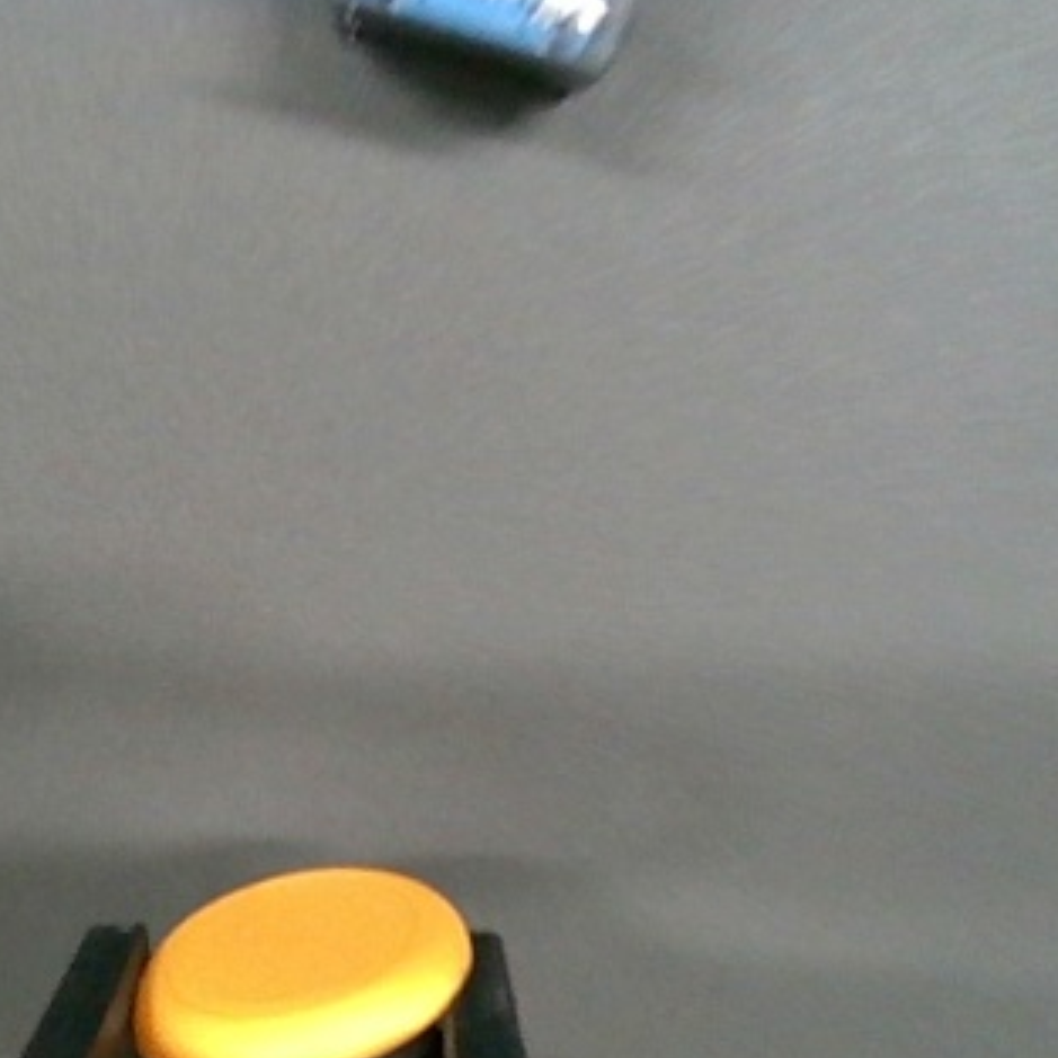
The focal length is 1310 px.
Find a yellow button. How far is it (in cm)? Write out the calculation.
Position in the image: (299, 978)
Opposite edges: (136, 1018), (468, 935)
Span in pixels = sqrt((468 - 136)^2 + (1018 - 935)^2) = 342 px
Physical span: about 3.9 cm
Depth = focal length * physical span / span in pixels = 1310 * 3.9 / 342 = 14.9 cm
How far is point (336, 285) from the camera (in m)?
0.18
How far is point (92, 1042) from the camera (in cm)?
13.3
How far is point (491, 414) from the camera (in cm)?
18.4
